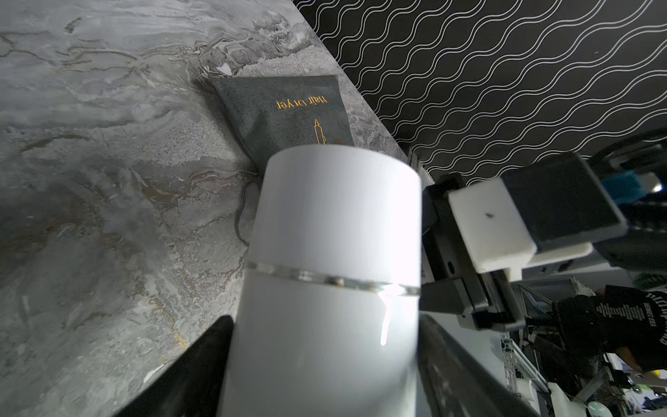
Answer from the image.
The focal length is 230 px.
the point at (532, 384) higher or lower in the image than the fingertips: Lower.
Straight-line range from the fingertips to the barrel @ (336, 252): 4.6 centimeters.
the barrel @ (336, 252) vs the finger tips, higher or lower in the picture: Higher.
